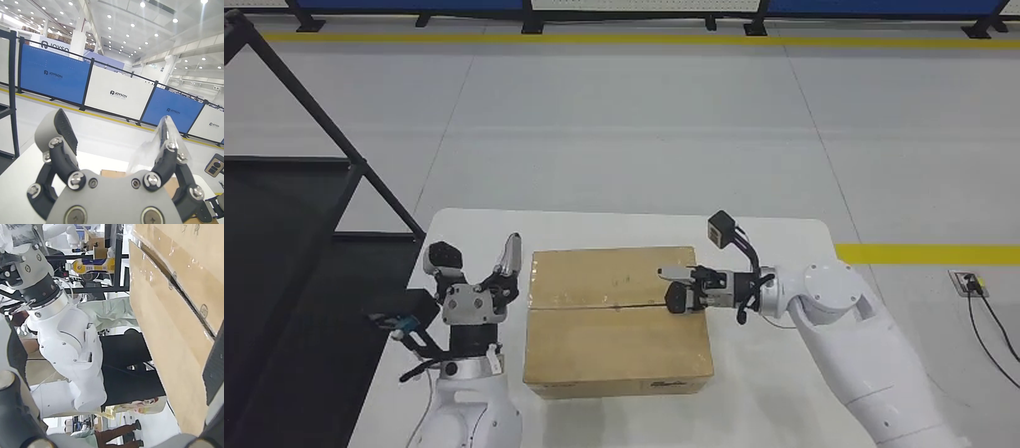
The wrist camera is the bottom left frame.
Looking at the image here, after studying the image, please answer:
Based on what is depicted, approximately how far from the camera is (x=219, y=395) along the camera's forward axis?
0.080m

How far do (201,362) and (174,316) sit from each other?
0.054 meters

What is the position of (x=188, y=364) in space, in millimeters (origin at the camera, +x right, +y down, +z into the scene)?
(60, 25, 183)

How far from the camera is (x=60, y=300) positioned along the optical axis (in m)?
0.385

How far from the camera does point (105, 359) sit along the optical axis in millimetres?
1051

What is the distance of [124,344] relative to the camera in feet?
3.568

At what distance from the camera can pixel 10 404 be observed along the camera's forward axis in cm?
7.9

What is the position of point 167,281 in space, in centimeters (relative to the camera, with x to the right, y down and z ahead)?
(5.1, -4.8, 20.5)

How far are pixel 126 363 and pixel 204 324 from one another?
93.9 cm

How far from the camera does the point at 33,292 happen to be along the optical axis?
35.8cm

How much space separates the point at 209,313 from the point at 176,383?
90mm

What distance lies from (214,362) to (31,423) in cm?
7.0

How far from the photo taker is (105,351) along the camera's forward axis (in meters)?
1.058

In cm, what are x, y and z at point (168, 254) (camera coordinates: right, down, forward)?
(5.1, -7.2, 19.7)

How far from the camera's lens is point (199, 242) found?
0.475 ft

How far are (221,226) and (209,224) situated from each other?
0.044ft

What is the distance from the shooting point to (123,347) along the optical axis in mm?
1080

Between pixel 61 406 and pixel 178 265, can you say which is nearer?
pixel 178 265
